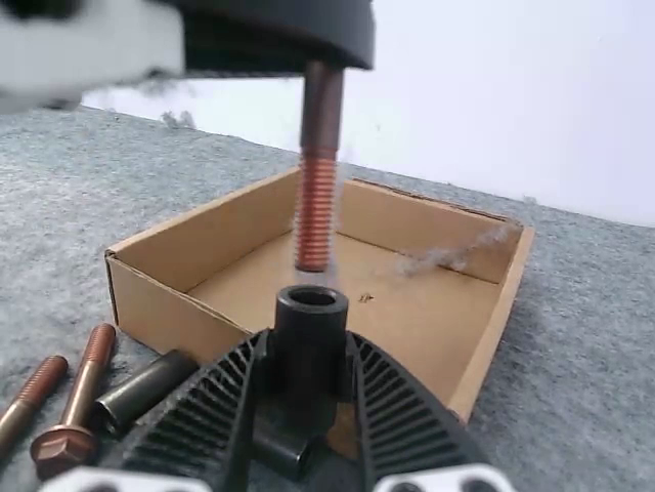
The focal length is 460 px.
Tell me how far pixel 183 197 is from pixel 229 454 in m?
0.313

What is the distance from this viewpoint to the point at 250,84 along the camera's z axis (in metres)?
0.491

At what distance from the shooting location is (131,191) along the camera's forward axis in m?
0.372

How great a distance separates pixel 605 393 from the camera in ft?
0.720

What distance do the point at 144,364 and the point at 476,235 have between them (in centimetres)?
20.4

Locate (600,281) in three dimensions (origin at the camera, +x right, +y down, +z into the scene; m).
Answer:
(0.176, 0.023, 0.310)

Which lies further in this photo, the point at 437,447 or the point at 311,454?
the point at 311,454

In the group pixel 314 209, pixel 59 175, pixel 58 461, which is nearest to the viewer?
pixel 314 209

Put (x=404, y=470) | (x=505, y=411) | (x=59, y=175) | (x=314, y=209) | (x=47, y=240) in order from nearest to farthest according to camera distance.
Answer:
1. (x=404, y=470)
2. (x=314, y=209)
3. (x=505, y=411)
4. (x=47, y=240)
5. (x=59, y=175)

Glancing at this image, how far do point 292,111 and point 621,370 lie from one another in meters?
0.375

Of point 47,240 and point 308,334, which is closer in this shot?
point 308,334

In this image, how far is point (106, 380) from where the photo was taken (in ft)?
0.650

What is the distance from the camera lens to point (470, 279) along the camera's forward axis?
29.6 centimetres

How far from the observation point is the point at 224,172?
427 mm

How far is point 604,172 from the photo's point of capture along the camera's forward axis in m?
0.392

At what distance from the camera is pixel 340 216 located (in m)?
0.341

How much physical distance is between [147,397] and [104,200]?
22.8 centimetres

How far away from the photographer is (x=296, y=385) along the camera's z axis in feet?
0.399

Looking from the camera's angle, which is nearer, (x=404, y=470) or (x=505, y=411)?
(x=404, y=470)

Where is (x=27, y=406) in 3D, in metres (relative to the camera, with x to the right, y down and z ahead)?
(-0.117, 0.060, 0.174)

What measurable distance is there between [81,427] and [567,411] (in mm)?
198

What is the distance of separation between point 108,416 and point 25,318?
100mm

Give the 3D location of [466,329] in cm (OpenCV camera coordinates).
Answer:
(7.0, 4.5, 25.0)
